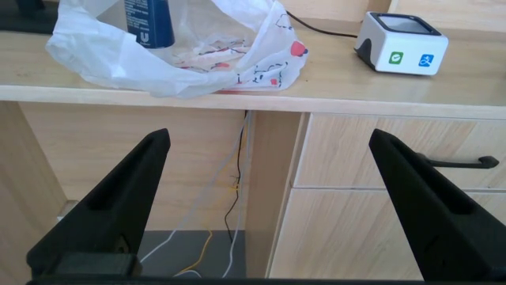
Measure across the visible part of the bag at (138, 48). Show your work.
True size ≈ 29.2 cm
Endpoints: (46, 48), (307, 48)
Apparent size = 307 − 46 = 261 px
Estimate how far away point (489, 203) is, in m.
0.456
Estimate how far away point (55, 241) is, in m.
0.067
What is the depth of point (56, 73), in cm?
32.1
